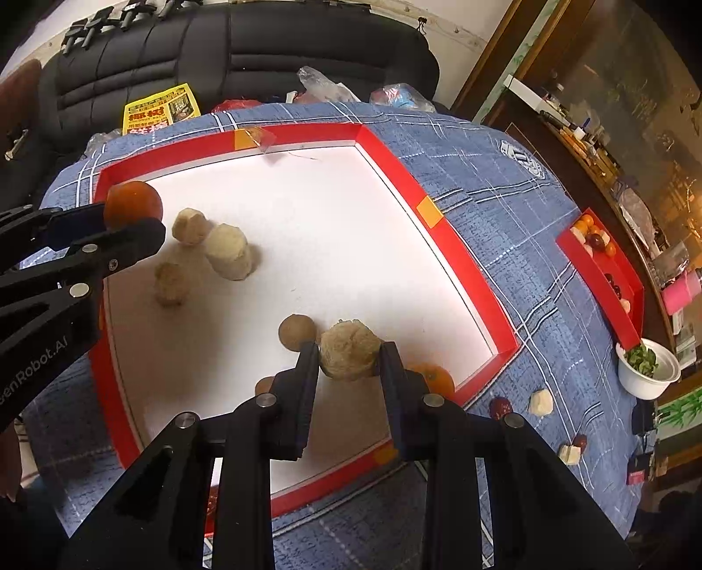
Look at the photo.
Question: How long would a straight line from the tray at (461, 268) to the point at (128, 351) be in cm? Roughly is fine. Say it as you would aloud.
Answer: Twenty-five centimetres.

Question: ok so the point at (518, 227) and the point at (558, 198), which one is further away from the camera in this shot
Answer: The point at (558, 198).

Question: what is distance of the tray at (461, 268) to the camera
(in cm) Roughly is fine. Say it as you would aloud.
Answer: Twenty-one centimetres.

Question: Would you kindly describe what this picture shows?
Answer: Black robot grippers hold an orange fruit and a pale, rough lump over a white tray with a red rim, which sits on a blue patterned cloth with a black sofa behind it.

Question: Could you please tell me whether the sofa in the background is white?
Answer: No, it isn't.

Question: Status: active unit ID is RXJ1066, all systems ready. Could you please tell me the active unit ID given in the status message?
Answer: RXJ1066

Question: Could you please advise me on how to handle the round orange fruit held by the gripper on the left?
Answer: Hold it gently but steadily so that its skin isn't bruised or punctured.

